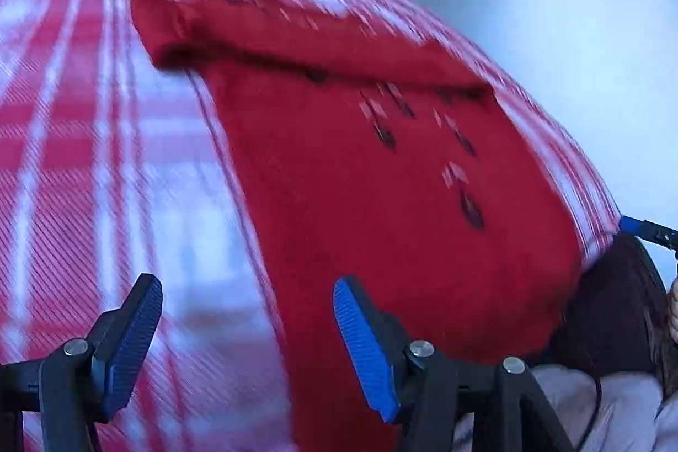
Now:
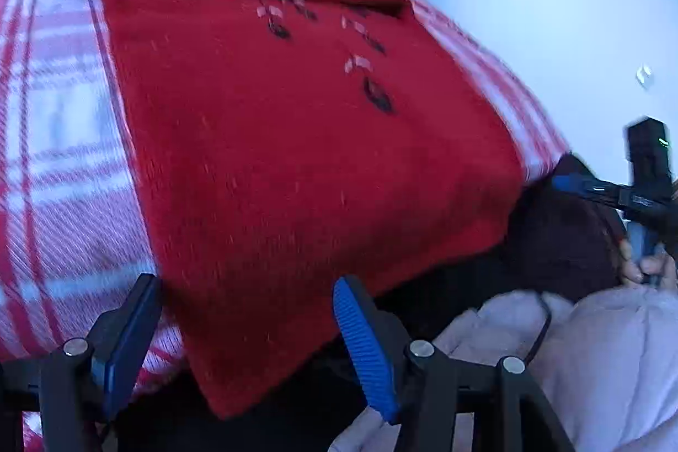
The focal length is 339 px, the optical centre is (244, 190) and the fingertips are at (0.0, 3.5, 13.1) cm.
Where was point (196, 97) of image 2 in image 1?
[318, 225]
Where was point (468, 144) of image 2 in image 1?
[542, 253]
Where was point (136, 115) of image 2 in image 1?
[269, 253]
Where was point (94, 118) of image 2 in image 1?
[226, 253]
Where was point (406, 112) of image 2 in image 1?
[494, 226]
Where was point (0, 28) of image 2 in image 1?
[99, 109]
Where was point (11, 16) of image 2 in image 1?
[109, 93]
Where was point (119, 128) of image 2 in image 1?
[254, 267]
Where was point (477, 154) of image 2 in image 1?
[548, 261]
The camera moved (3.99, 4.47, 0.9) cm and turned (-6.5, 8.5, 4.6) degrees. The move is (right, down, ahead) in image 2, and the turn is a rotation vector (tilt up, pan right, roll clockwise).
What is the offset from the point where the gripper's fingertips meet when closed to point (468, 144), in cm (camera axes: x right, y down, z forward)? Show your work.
Same point in image 1: (542, 253)
Lens distortion: too large to triangulate
Estimated depth ≈ 23.8 cm
Right of the camera ≈ 18.7 cm
Down from the camera ≈ -3.8 cm
Offset = (right, down, depth) − fingertips = (18.7, -3.8, 23.8) − (0.0, 3.5, 13.1) = (18.7, -7.3, 10.7) cm
Is that point where the fingertips would close? no
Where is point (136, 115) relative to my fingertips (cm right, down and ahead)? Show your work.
Same point in image 1: (269, 253)
Lens distortion: small
Corrected for the turn = (269, 253) rotated by (6.5, -8.5, -4.6) degrees = (222, 214)
Parallax in y = 214 − 115 = 99 px
Pixels from centre = 214 − 190 = 24 px
Depth = (focal length × move down − pixels from centre × move ahead) ÷ parallax = (339 × 4.47 − 24 × 0.9) ÷ 99 = (1515.33 − 21.6) ÷ 99 = 1493.73 ÷ 99 = 15.1 cm
Right of the camera ≈ -5.1 cm
Down from the camera ≈ -3.5 cm
Offset = (right, down, depth) − fingertips = (-5.1, -3.5, 15.1) − (0.0, 3.5, 13.1) = (-5.1, -7.0, 2.0) cm
Is that point where the fingertips would close? no
